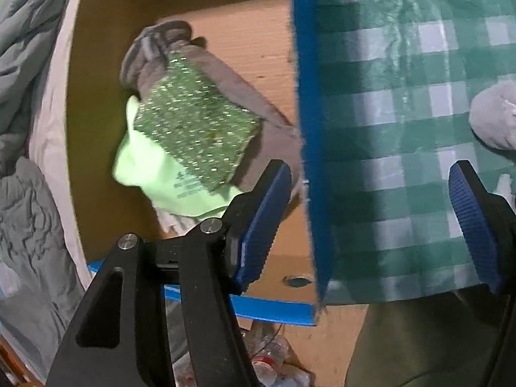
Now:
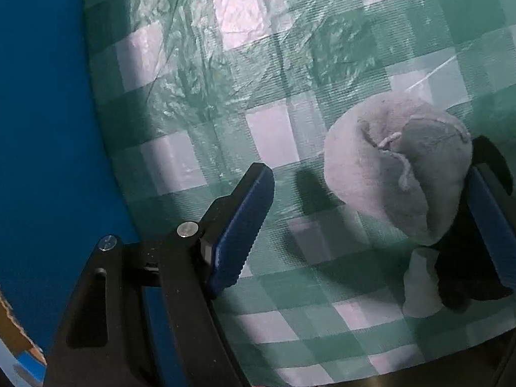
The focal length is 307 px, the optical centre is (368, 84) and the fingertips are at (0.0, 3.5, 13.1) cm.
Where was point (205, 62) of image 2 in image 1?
[412, 56]
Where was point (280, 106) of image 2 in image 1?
[448, 85]
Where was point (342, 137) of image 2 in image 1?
[481, 99]
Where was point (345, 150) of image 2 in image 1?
[484, 103]
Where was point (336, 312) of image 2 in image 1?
[447, 220]
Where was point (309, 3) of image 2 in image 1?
[466, 38]
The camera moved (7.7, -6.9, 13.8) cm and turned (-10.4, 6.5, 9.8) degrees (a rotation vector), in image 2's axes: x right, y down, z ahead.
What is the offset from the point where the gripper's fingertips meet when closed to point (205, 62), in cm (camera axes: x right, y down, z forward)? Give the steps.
Match in image 1: (412, 56)
Lens distortion: too large to triangulate
Depth ≈ 13.3 cm
Right of the camera ≈ -7.8 cm
Down from the camera ≈ -1.1 cm
From the fingertips = (right, down, depth) - fingertips = (-7.8, -1.1, 13.3) - (0.0, 3.5, 13.1) = (-7.8, -4.6, 0.2) cm
Between the fingers? no
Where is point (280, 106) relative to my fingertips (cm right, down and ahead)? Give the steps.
Match in image 1: (448, 85)
Lens distortion: small
Without the rotation = (448, 85) rotated by (10.4, -6.5, -9.8) degrees = (407, 19)
Shift in x = 407 - 280 = 127 px
Pixels from centre = 407 - 368 = 39 px
Depth = (focal length * move right - pixels from centre * move ahead) / shift = (307 * 7.7 - 39 * 13.8) / 127 = (2363.9 - 538.2) / 127 = 1825.7 / 127 = 14.4 cm
Right of the camera = (x - centre x) * depth / focal length = (280 - 368) * 14.4 / 307 = -4.1 cm
Down from the camera = (y - centre y) * depth / focal length = (106 - 84) * 14.4 / 307 = 1.0 cm
From the fingertips = (right, down, depth) - fingertips = (-4.1, 1.0, 14.4) - (0.0, 3.5, 13.1) = (-4.1, -2.5, 1.3) cm
Between the fingers? no
